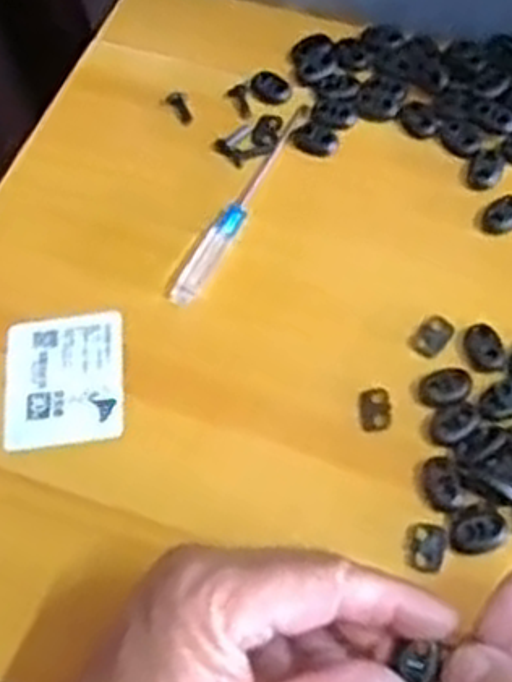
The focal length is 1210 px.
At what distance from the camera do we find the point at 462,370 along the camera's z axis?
49.7 cm

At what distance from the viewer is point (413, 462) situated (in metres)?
0.48

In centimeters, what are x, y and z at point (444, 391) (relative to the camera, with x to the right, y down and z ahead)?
(7.7, 2.0, 49.4)

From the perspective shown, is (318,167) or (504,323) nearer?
(504,323)

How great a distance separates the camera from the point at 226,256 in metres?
0.54

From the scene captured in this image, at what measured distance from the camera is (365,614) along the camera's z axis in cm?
40.0

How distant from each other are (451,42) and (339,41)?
56 millimetres

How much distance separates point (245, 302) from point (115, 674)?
18.7cm

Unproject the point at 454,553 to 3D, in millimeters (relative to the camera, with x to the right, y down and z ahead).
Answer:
(75, 79, 467)

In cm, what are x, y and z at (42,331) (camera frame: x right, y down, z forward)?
(-9.2, -0.5, 53.3)

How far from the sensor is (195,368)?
51.8 centimetres

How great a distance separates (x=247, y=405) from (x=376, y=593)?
0.13 m

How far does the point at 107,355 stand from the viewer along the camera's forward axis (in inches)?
20.79

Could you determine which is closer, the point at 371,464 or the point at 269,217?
the point at 371,464

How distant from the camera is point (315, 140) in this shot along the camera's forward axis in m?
0.56

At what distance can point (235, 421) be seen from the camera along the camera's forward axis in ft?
1.66

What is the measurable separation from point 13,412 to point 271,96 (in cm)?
19.5

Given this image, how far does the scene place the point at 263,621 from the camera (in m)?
0.39

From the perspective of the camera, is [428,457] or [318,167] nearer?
[428,457]

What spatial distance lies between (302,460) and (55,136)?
0.682 ft

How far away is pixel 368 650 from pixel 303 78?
284 millimetres
